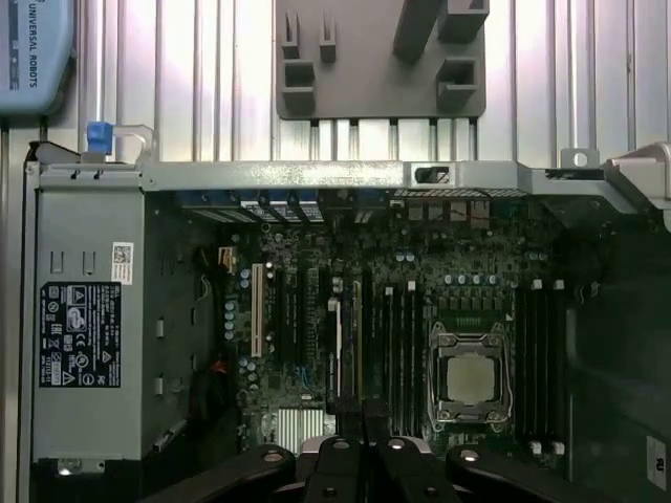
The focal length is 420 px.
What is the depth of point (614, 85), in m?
0.413
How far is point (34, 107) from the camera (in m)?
0.391
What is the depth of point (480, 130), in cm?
41.4
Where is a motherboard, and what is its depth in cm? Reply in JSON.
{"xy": [417, 306], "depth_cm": 38.9}
